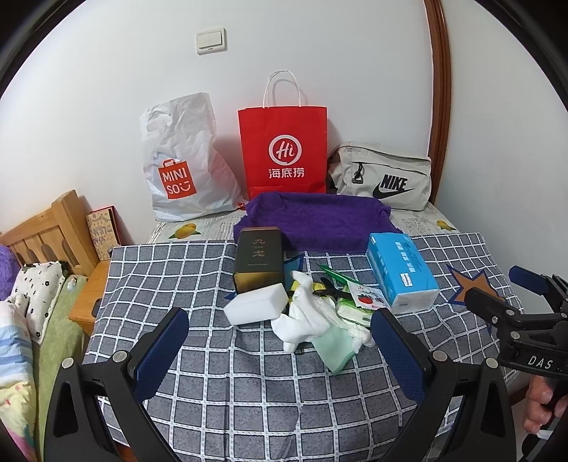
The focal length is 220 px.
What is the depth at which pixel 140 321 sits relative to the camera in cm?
30.5

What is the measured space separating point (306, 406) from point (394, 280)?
8.72 inches

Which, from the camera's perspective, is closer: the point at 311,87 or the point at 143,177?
the point at 311,87

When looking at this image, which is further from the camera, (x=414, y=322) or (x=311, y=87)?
(x=311, y=87)

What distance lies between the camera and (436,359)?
0.058m

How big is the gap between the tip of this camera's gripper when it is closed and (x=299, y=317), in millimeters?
143

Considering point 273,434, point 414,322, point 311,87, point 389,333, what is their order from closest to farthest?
1. point 389,333
2. point 273,434
3. point 414,322
4. point 311,87

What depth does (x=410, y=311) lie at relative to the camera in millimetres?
309

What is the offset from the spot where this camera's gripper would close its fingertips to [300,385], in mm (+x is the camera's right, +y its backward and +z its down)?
(26, -107, 142)

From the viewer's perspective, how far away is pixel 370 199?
1.860 feet

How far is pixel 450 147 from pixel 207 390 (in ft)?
3.299

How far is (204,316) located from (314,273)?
0.208 m

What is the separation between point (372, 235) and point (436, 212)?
41.3 cm

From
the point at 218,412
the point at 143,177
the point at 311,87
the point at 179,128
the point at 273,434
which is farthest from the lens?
the point at 143,177

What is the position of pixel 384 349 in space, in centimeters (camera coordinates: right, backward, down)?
(4.9, -8.7, 4.8)

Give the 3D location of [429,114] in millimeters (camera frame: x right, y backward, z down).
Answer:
(577, -578, -514)

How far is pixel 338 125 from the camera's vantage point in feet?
2.005

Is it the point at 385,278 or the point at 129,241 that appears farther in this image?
the point at 129,241

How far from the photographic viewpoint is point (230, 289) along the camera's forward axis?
0.370 metres

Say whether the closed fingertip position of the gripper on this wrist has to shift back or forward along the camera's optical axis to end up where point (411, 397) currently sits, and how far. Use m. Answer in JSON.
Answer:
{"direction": "back", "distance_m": 0.074}

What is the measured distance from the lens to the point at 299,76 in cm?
50.8

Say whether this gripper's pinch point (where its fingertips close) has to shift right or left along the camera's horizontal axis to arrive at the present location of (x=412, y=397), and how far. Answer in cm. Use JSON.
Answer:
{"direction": "right", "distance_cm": 4.9}

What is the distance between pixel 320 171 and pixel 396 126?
0.383 metres

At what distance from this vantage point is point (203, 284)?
1.235 feet

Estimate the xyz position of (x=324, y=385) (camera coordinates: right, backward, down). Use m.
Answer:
(0.056, -0.235, 0.176)

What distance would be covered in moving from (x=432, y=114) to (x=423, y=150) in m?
0.160

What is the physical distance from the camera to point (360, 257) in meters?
0.427
